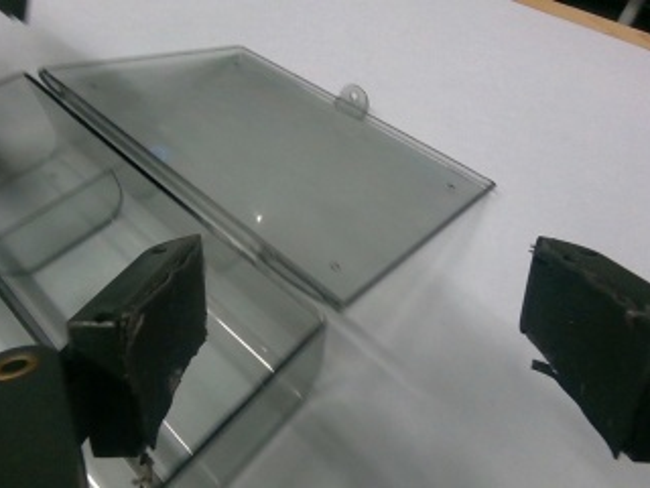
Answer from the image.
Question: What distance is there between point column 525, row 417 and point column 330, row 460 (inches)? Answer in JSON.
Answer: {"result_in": 2.7}

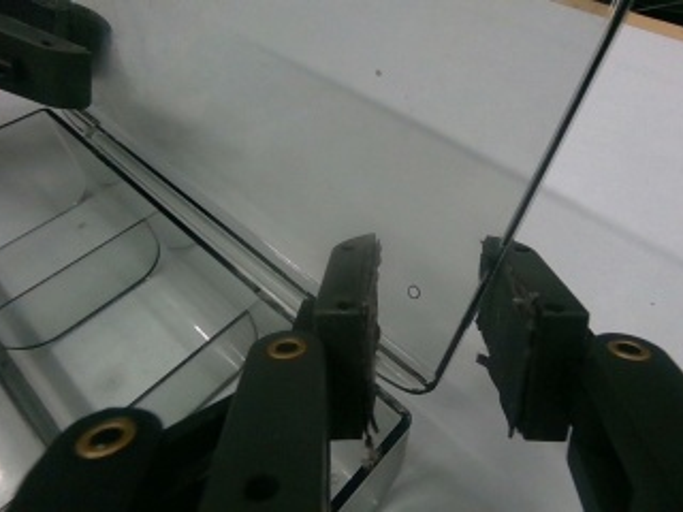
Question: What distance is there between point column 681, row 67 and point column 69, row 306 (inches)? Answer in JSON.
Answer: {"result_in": 13.3}

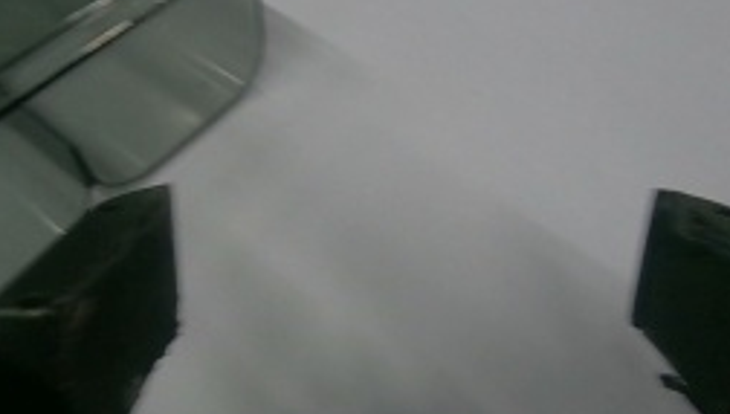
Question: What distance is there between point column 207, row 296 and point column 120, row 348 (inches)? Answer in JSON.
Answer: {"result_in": 2.7}

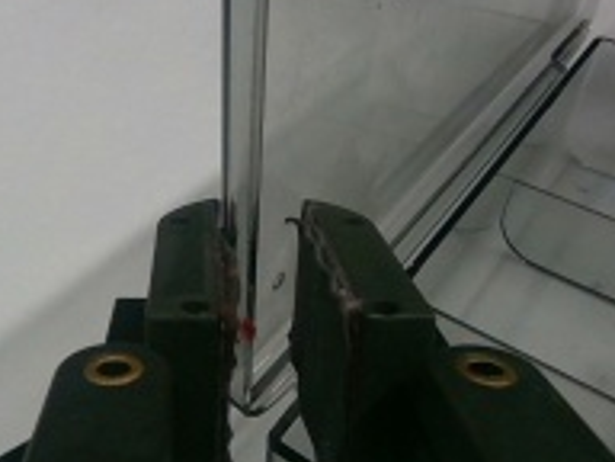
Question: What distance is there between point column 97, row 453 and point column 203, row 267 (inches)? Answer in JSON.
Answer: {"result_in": 1.2}

